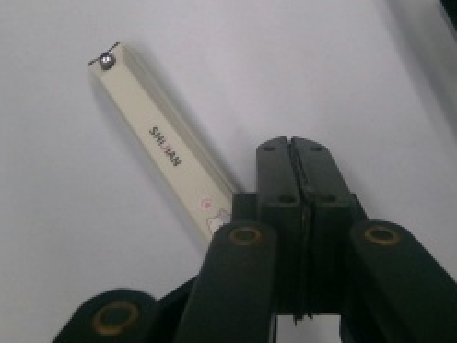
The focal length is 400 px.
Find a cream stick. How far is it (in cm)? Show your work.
Position in the image: (161, 142)
Opposite edges: (147, 154), (189, 126)
Size in pixels = sqrt((189 - 147)**2 + (154 - 126)**2) = 50 px
True size ~ 1.3 cm
Distance from the camera = focal length * true size / size in pixels = 400 * 1.3 / 50 = 10.4 cm
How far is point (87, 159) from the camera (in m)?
0.118
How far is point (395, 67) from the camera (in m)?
0.113
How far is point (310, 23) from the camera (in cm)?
11.7
